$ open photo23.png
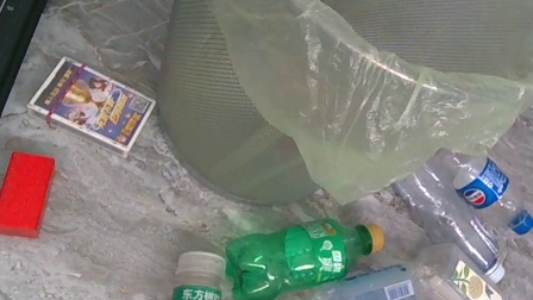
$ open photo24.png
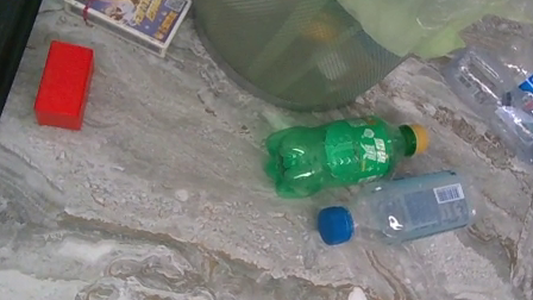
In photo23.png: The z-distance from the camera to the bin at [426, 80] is two hundred twenty-seven millimetres.
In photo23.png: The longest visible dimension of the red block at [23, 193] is sixty-four millimetres.
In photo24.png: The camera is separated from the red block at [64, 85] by three hundred forty-eight millimetres.
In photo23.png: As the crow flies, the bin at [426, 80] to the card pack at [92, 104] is three hundred twenty-five millimetres.
